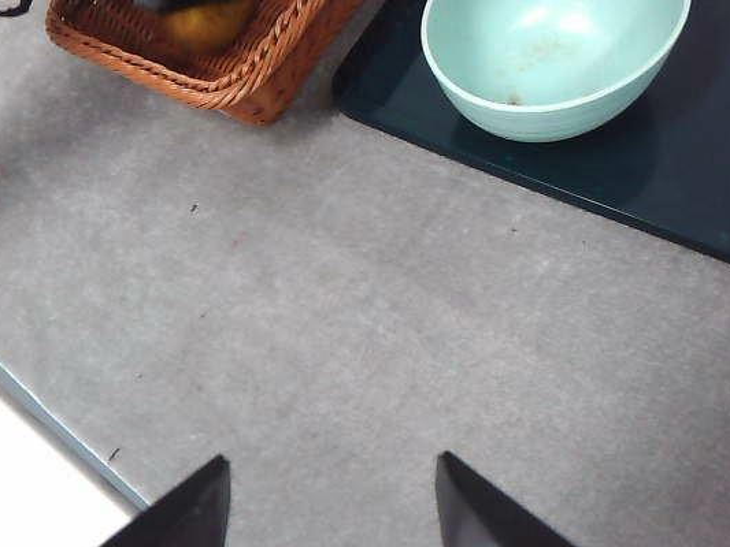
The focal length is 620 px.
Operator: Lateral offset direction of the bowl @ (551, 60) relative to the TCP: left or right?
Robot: Should be right.
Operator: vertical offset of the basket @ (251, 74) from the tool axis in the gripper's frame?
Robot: Shift 3.1 inches up.
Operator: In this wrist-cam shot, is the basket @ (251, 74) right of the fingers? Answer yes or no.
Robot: no
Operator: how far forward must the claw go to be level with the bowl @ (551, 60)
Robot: Roughly 10.6 inches.
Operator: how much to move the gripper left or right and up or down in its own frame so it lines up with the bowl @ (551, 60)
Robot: Shift 4.8 inches right and 3.4 inches up.
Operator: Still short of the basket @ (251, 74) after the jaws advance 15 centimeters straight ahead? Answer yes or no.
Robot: yes
